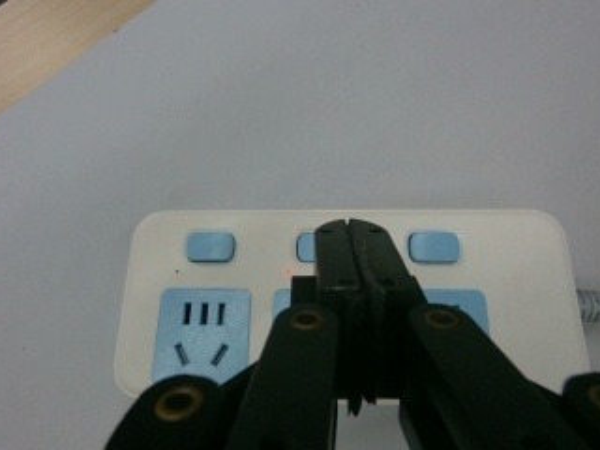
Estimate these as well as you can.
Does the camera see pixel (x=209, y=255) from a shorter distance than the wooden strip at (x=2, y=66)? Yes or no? yes
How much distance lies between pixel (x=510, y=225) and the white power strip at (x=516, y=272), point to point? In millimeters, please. roughly 18 millimeters
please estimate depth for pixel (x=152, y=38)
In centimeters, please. roughly 23.3 centimeters
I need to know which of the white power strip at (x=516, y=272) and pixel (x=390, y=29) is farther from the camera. pixel (x=390, y=29)
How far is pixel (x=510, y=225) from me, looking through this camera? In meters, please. roughly 0.155 meters
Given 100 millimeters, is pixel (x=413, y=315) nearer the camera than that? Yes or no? yes
